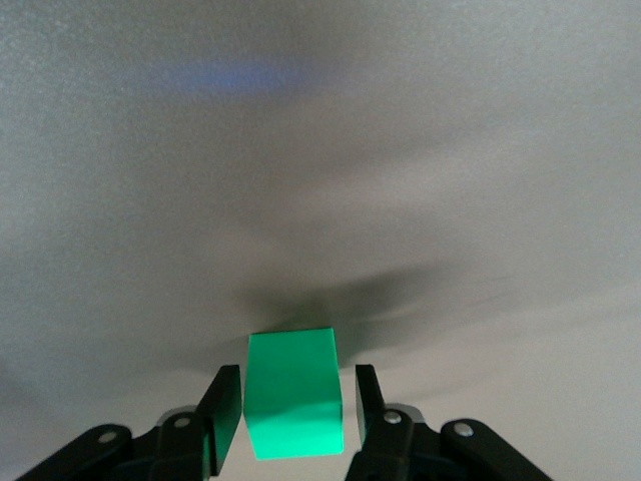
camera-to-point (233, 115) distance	11.0 cm
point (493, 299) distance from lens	16.1 cm
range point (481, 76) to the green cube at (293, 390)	12.0 cm
